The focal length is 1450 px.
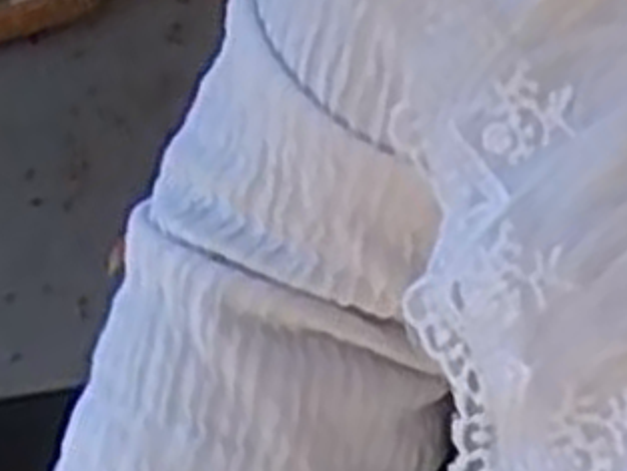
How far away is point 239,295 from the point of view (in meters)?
0.379

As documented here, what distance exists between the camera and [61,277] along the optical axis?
3.336 feet

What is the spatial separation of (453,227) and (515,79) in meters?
0.029

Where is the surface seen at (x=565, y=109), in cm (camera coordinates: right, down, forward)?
(4.3, -2.2, 25.9)

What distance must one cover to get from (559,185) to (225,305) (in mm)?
139

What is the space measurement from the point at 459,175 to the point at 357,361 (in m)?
0.122

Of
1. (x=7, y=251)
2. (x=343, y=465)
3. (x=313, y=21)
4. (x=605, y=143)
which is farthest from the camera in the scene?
(x=7, y=251)

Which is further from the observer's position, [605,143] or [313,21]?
[313,21]

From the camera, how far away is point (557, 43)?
261mm

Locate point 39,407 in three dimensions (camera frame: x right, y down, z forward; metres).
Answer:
(-0.092, 0.059, 0.486)

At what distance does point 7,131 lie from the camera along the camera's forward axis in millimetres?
1096

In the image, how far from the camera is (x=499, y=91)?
0.269m

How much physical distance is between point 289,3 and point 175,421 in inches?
4.57

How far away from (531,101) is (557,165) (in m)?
0.014

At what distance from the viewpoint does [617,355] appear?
0.262 m

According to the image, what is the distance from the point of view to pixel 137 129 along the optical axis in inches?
44.34

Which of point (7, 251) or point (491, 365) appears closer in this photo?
point (491, 365)

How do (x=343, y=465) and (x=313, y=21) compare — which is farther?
(x=343, y=465)

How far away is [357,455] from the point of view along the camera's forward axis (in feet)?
1.292

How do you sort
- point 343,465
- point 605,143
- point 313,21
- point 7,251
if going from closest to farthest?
point 605,143
point 313,21
point 343,465
point 7,251

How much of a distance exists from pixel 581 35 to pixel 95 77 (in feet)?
2.994

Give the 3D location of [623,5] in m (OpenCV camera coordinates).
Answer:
(0.051, -0.039, 0.252)

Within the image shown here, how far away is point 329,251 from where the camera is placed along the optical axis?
0.368m
